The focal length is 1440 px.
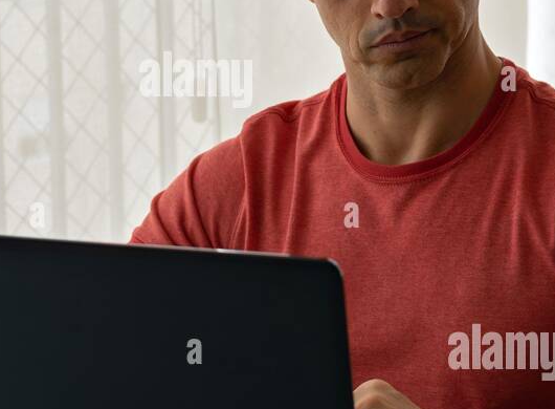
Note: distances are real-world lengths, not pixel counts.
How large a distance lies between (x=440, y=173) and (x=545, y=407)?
24 centimetres

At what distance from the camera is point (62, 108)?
2816mm

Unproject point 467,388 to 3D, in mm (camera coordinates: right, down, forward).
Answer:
(173, 167, 1343)

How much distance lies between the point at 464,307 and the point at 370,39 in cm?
28

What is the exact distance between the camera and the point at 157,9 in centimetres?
293

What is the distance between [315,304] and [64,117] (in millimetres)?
2102

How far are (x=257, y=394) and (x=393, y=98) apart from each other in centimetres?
70

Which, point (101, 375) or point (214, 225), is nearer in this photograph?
point (101, 375)

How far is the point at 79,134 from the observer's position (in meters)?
2.84

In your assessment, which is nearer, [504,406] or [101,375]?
[101,375]

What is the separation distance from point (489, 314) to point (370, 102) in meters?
0.27

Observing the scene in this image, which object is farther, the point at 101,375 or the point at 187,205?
the point at 187,205

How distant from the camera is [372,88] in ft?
4.86

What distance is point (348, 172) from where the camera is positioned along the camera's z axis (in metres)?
1.49

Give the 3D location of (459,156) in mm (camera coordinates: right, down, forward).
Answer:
(178, -47, 1428)

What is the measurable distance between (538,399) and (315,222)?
294 millimetres

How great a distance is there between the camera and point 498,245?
1.37m

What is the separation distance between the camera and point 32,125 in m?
2.77

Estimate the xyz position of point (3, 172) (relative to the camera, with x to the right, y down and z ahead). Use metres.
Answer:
(-0.52, -0.06, 2.74)

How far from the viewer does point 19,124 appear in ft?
9.05

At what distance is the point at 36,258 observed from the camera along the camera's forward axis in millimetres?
826
